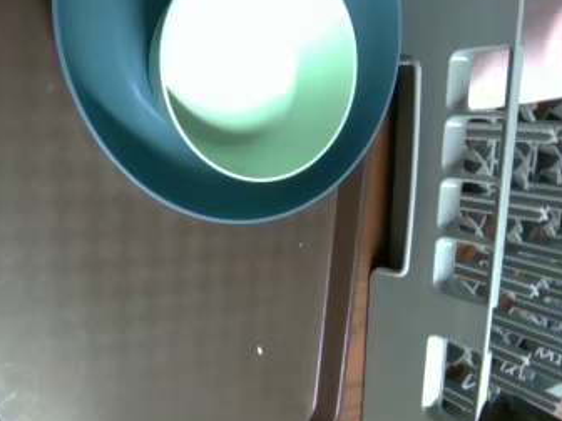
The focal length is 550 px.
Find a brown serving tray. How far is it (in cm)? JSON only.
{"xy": [82, 318], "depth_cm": 30.9}
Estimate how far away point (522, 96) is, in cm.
33.6
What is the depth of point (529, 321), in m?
0.504
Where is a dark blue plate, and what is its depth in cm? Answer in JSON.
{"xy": [99, 117], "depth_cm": 26.6}
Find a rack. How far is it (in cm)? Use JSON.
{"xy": [408, 334], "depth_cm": 39.3}
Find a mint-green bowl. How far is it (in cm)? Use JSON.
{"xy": [258, 57], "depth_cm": 32.2}
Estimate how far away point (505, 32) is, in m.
0.306
